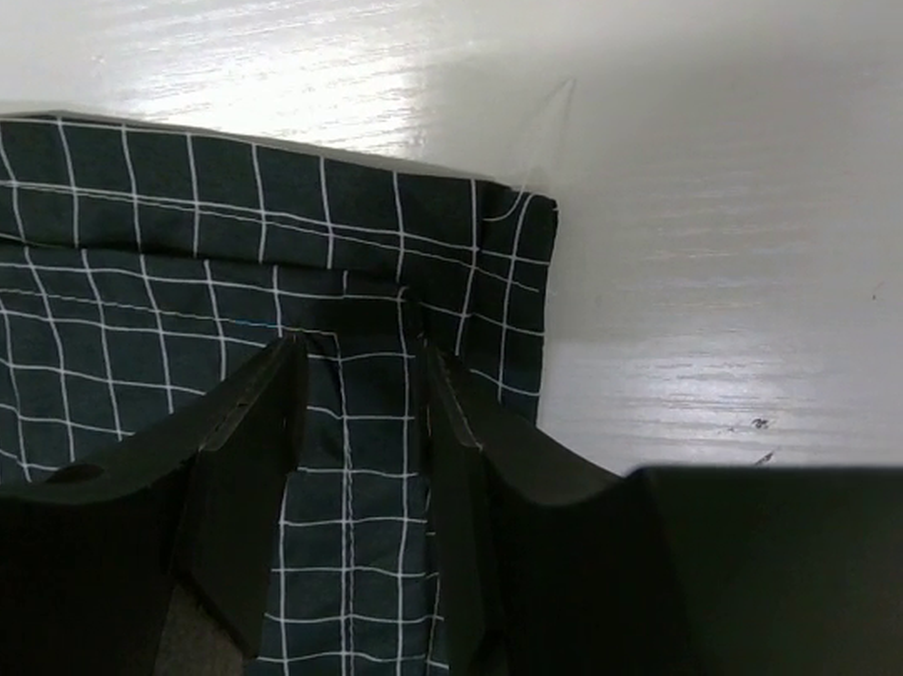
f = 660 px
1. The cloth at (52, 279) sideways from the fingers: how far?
0.082 metres left
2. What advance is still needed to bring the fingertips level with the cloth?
0.027 metres
